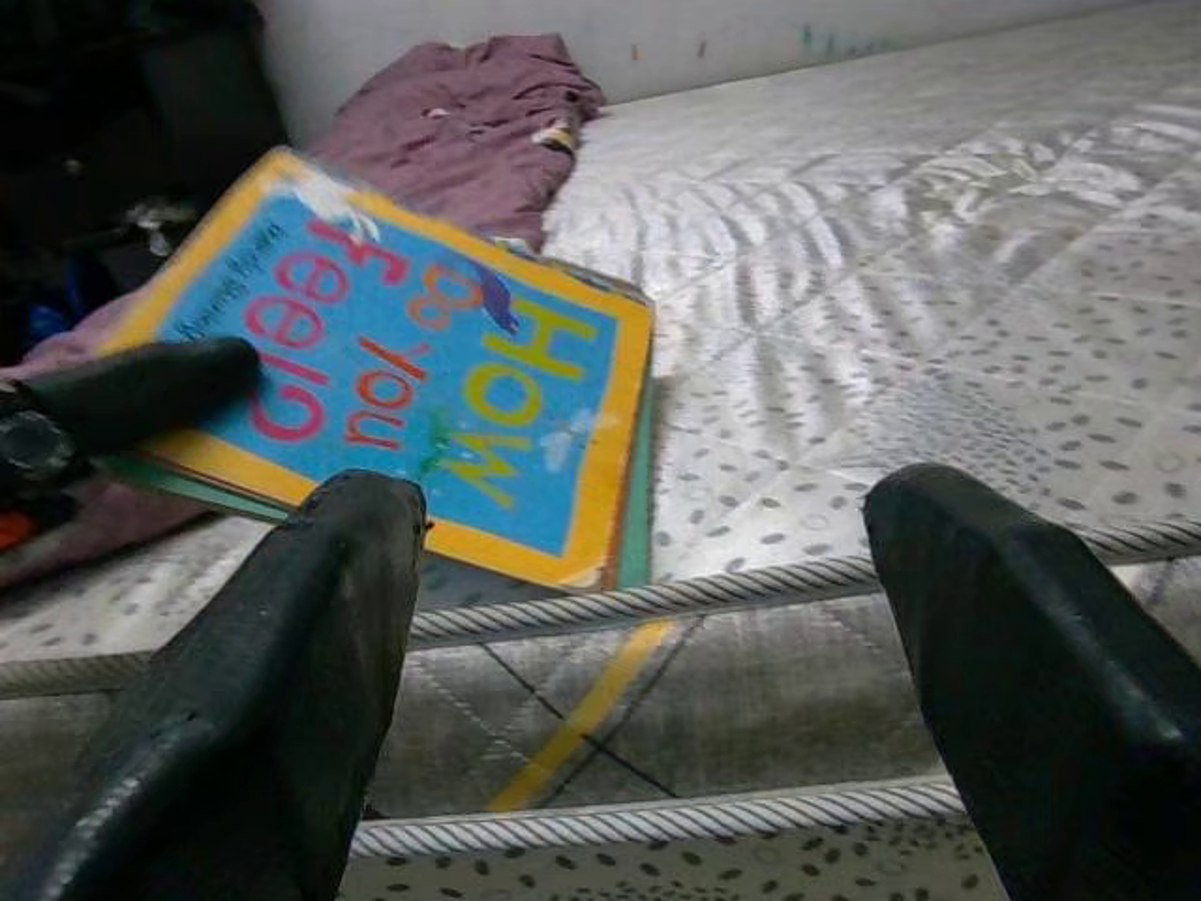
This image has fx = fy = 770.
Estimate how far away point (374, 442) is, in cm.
27.4
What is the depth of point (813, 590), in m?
0.25
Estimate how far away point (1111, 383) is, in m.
0.31
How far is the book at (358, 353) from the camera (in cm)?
28.8
